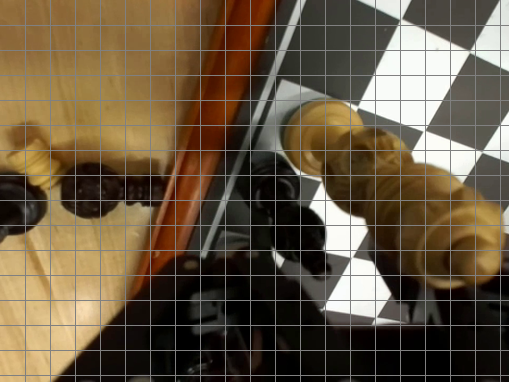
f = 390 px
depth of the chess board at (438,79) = 18.1 centimeters
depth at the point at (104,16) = 16.1 centimeters
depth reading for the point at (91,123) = 18.0 centimeters
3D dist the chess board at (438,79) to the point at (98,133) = 16.0 centimeters
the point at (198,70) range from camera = 17.7 centimeters
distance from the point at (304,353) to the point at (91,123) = 14.9 centimeters
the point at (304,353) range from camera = 7.5 centimeters
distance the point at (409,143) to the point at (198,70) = 10.8 centimeters
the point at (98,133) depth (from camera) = 18.3 centimeters
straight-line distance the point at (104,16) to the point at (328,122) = 10.4 centimeters
